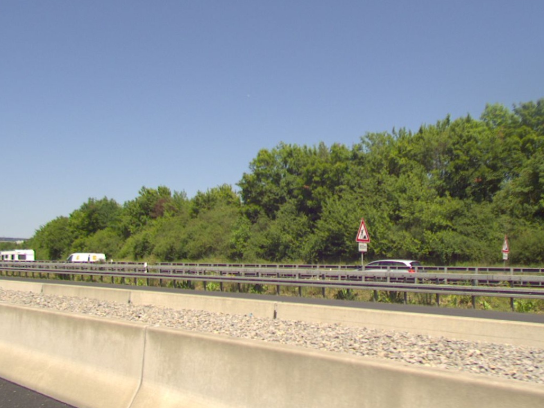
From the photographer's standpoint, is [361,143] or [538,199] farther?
[361,143]

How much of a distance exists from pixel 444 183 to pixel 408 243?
21.5 ft

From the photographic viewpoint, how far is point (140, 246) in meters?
74.6

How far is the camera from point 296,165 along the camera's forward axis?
59193 mm

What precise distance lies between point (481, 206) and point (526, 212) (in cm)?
327

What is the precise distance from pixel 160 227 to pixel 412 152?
40.9 meters

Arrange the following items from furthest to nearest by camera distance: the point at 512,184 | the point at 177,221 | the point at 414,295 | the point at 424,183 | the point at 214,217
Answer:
the point at 177,221, the point at 214,217, the point at 424,183, the point at 512,184, the point at 414,295

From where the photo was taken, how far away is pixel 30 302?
9331 mm

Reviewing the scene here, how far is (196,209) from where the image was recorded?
75070mm

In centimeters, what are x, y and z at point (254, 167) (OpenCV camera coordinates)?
(-215, -431, 6528)

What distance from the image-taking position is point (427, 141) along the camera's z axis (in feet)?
154

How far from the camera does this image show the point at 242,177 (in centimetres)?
6795

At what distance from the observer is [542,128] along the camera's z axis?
4372 cm

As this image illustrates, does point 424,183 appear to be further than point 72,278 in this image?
Yes

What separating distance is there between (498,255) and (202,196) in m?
46.0

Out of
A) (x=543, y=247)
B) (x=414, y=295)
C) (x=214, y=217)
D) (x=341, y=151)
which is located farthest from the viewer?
(x=214, y=217)

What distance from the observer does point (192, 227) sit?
71.0 meters

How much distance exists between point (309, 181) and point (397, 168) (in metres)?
8.58

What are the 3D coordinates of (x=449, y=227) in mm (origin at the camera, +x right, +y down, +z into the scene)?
(14098, 1850, 41526)

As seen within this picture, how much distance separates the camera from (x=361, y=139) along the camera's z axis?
53638mm

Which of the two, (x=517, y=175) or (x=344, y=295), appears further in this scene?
(x=517, y=175)

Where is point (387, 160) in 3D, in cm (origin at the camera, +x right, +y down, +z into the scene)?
(1120, -413, 5147)

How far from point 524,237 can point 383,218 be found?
11.8m
